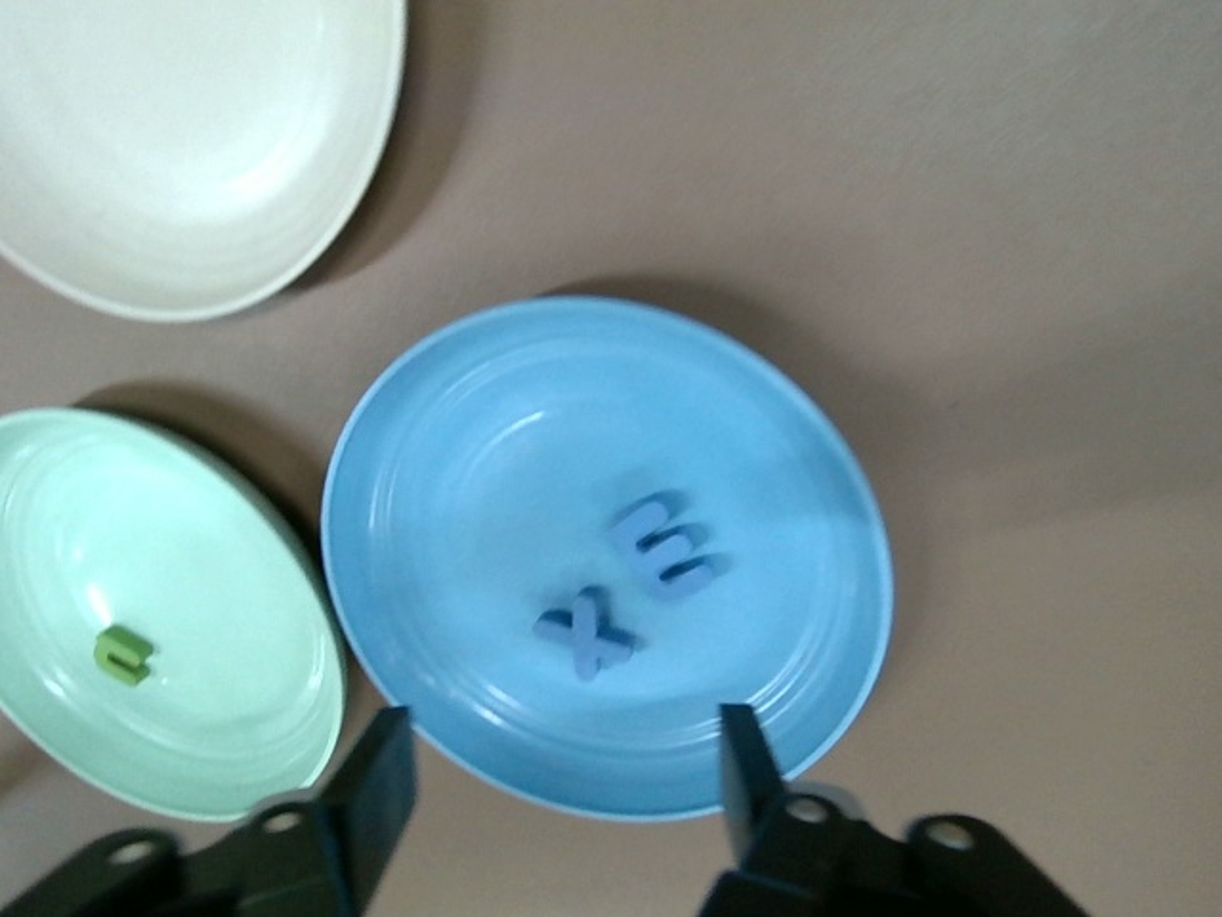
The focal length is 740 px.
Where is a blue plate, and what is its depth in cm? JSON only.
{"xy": [800, 497], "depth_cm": 24.4}
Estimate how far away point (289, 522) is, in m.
0.31
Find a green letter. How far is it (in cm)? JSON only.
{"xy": [123, 656], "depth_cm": 34.7}
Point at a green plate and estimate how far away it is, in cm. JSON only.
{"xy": [230, 574], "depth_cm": 32.0}
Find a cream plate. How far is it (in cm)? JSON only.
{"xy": [191, 136], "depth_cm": 25.5}
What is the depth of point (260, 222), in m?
0.26
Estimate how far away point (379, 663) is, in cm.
28.6
